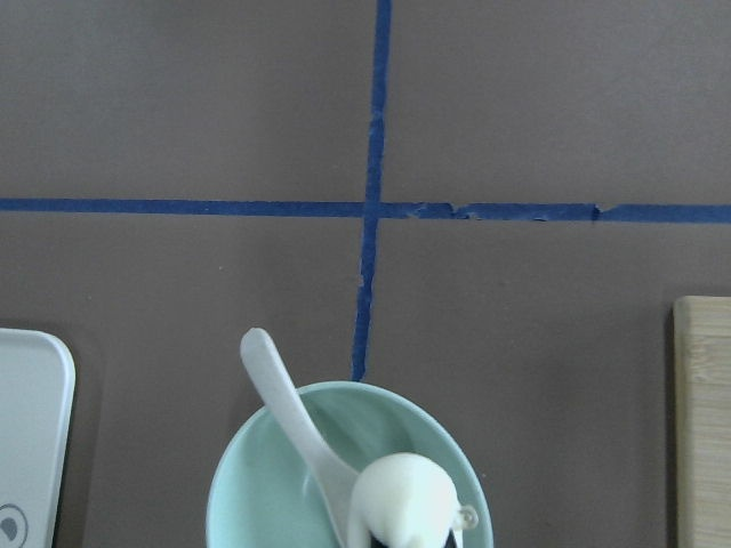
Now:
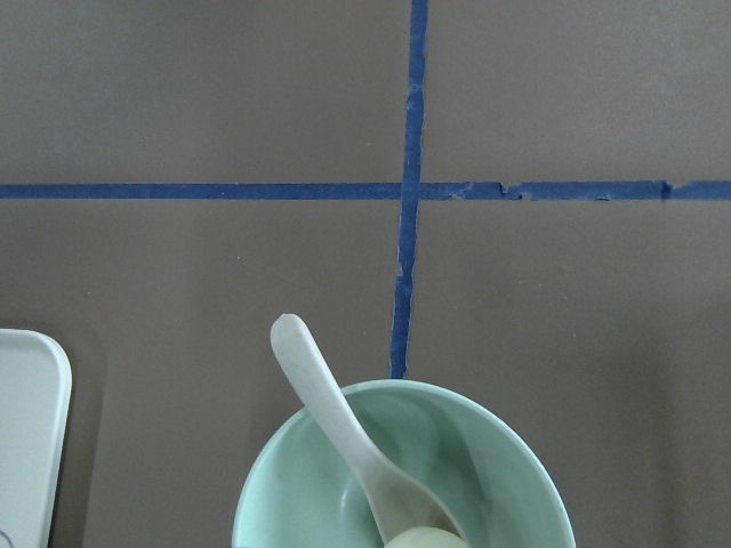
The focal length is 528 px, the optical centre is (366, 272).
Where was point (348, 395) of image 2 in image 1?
[307, 393]
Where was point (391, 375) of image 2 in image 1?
[352, 374]
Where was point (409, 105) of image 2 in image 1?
[371, 131]
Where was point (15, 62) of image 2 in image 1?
[21, 84]
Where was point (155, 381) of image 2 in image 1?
[148, 378]
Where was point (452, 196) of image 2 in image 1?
[408, 215]
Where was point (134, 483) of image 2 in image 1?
[129, 466]
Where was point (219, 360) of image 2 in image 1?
[203, 359]
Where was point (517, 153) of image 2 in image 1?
[466, 177]
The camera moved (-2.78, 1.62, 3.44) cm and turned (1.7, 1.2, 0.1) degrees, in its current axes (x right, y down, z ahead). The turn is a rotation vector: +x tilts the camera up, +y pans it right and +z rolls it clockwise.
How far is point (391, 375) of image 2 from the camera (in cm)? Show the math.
In image 1: (352, 374)
Lens distortion: small
Without the rotation = (352, 374) rotated by (-1.7, -1.2, -0.1) degrees = (341, 390)
Parallax in x = 341 − 391 = -50 px
Pixels from centre = 341 − 366 = -25 px
Depth = (focal length × move right − pixels from centre × move ahead) / parallax = (528 × (-2.78) − (-25) × 3.44) / (-50) = (-1467.84 − (-86)) / (-50) = -1381.84 / (-50) = 27.6 cm
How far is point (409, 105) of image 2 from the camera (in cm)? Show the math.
In image 1: (371, 131)
Lens distortion: small
Without the rotation = (371, 131) rotated by (-1.7, -1.2, -0.1) degrees = (360, 148)
Parallax in x = 360 − 409 = -49 px
Pixels from centre = 360 − 366 = -6 px
Depth = (focal length × move right − pixels from centre × move ahead) / parallax = (528 × (-2.78) − (-6) × 3.44) / (-49) = (-1467.84 − (-20.64)) / (-49) = -1447.2 / (-49) = 29.5 cm
